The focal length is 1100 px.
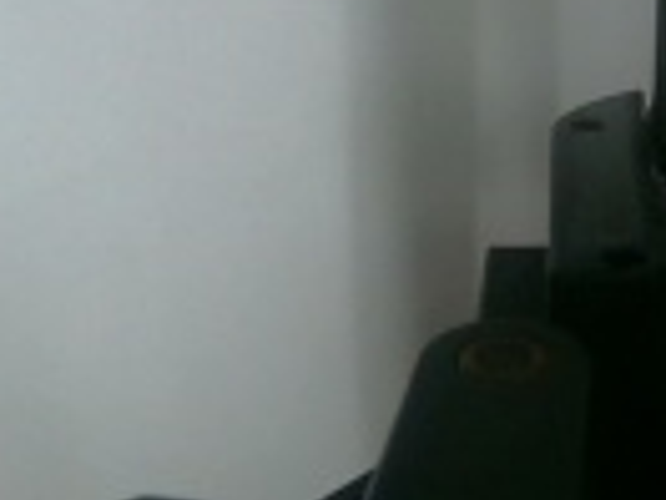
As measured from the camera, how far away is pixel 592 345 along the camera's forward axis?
0.08m

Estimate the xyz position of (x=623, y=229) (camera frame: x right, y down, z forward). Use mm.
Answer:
(22, -1, 82)

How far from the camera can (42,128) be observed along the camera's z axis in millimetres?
290

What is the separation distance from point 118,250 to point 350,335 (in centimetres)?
6.6

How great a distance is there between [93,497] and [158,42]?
12.4 centimetres

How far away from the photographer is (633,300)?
0.08m

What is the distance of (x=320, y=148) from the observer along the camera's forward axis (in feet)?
0.98

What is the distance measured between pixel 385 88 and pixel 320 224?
41 mm

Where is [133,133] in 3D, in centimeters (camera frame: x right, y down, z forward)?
(-4.9, -3.0, 29.3)

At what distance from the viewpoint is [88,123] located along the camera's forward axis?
0.954 ft

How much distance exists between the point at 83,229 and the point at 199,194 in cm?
3.0

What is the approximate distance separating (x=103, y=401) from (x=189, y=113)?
0.264 ft

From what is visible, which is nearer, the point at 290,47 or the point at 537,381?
the point at 537,381

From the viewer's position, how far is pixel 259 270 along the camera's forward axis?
1.009ft

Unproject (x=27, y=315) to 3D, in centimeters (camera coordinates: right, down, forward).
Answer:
(-7.5, 1.6, 30.4)

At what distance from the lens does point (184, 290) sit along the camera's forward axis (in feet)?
1.01

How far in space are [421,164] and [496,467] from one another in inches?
9.47

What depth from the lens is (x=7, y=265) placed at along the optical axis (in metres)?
0.30

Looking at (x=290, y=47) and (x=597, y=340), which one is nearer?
(x=597, y=340)

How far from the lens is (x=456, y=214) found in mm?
306
